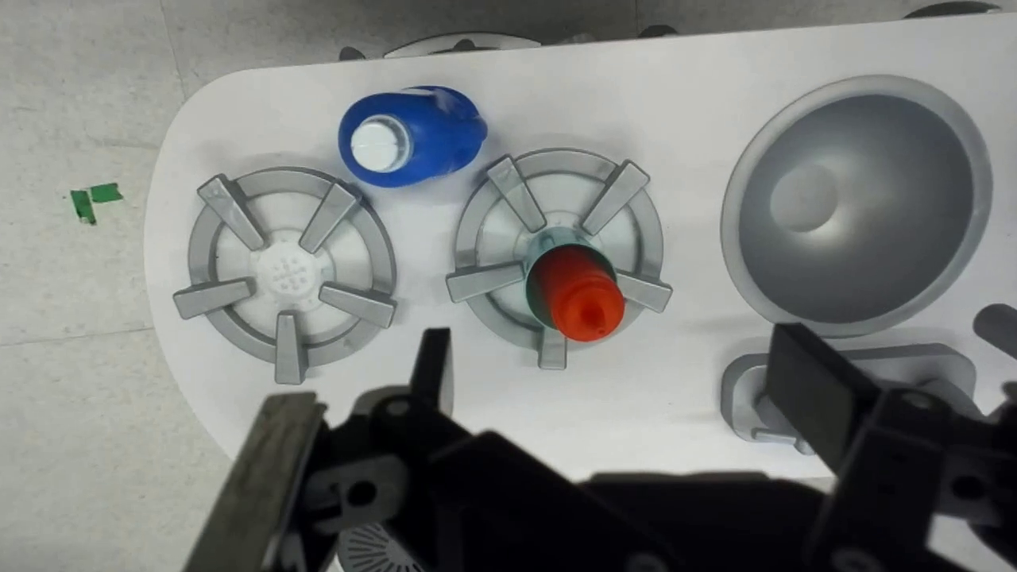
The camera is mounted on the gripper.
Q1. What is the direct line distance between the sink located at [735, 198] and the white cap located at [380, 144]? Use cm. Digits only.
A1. 23.4

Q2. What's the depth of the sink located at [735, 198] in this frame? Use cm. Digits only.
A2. 36.6

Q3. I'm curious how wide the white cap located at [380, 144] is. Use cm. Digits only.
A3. 2.5

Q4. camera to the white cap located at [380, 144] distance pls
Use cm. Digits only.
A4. 23.5

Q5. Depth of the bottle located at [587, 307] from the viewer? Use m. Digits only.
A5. 0.265

